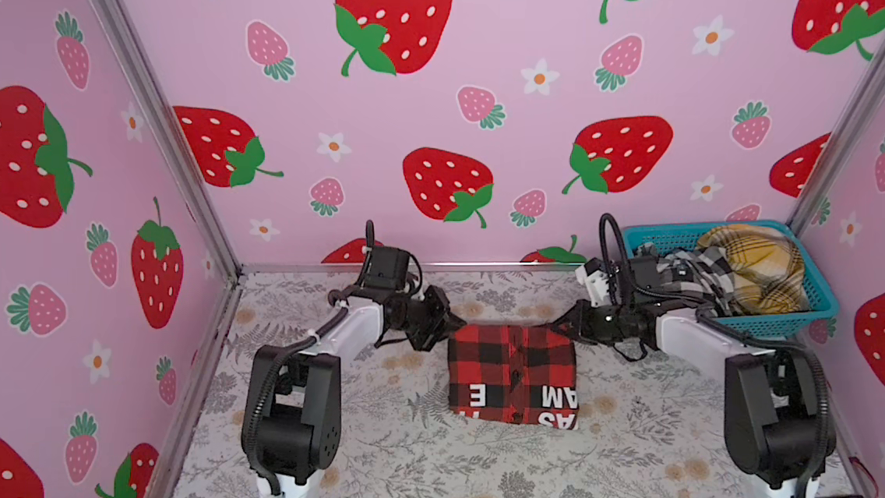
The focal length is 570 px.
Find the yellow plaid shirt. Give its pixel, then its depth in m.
(769, 269), 1.086 m
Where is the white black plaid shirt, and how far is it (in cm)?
(703, 273), 110.0 cm
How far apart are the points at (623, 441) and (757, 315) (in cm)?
37.3
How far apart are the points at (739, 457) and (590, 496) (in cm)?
34.1
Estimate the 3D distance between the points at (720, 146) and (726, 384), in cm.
61.9
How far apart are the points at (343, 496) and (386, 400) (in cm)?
18.6
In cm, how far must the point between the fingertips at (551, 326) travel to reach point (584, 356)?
10.7
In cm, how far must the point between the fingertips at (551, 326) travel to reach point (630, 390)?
18.8
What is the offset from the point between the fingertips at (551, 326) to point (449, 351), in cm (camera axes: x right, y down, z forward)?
-18.2, 4.4, -6.0
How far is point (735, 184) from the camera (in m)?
1.12
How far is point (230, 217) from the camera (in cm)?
116.8
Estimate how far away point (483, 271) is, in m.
1.22
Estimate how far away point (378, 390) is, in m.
1.04
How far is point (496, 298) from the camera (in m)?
1.18
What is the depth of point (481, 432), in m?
0.99
